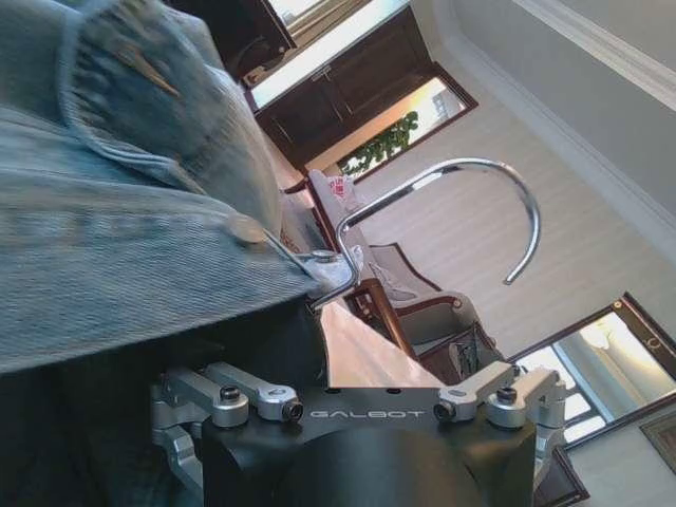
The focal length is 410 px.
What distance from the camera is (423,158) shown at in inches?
164.83

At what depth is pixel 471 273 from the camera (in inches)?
137.37

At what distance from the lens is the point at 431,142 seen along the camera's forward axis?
4223 millimetres

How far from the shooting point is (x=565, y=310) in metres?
3.058

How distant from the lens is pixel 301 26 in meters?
4.251

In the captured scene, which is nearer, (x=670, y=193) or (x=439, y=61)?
(x=670, y=193)

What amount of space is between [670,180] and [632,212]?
1.359ft

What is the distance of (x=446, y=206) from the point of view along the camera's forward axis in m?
3.849

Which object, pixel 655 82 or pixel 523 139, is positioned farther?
pixel 523 139

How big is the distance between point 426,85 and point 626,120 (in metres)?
2.215

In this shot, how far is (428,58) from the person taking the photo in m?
4.527

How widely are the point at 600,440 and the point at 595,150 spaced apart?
7.323 ft

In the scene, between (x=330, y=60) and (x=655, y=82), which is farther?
(x=330, y=60)

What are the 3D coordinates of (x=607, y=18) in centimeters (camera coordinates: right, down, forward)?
(171.8, -148.5, 256.4)

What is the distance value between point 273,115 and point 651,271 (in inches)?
143.90

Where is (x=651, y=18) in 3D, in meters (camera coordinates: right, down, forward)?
(1.771, -1.322, 2.290)

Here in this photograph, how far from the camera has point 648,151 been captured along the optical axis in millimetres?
2767
